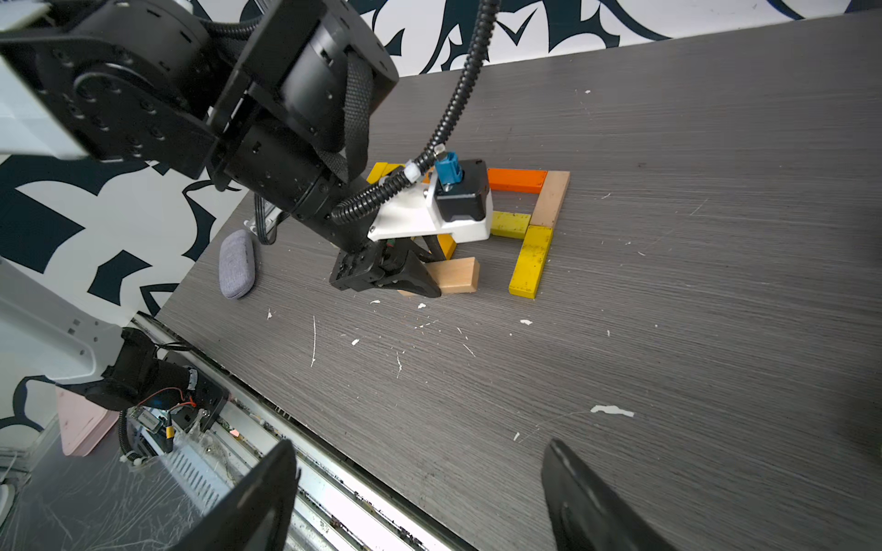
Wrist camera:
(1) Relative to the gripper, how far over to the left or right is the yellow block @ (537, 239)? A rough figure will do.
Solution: Right: 5 inches.
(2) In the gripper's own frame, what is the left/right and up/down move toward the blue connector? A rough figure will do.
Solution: Right: 0 inches, up: 2 inches.
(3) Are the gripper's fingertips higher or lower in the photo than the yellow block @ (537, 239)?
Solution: Lower.
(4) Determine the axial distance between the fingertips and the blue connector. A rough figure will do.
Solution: 5 inches.
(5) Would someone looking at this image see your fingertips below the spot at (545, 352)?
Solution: Yes.
